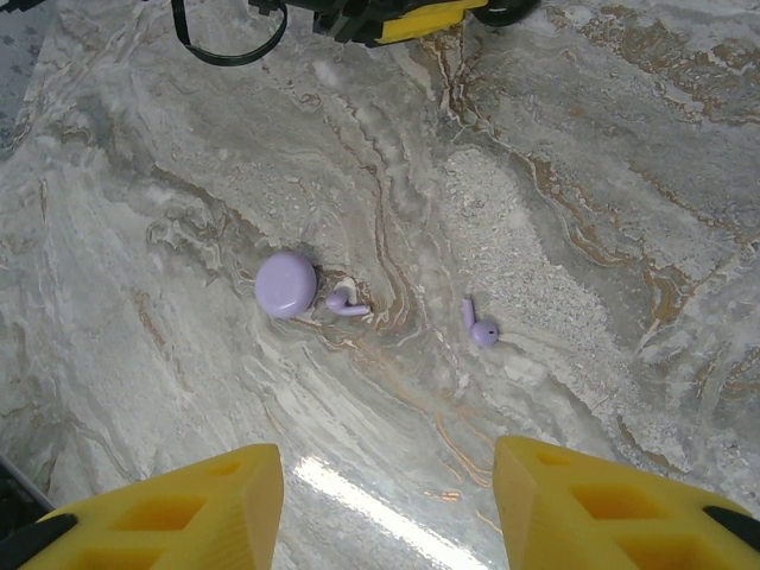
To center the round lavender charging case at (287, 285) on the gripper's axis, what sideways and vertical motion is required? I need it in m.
0.067 m left, 0.070 m down
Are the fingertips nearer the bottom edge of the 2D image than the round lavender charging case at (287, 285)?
yes
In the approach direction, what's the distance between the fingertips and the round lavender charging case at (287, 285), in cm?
23.2 cm
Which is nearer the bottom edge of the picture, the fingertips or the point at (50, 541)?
the point at (50, 541)
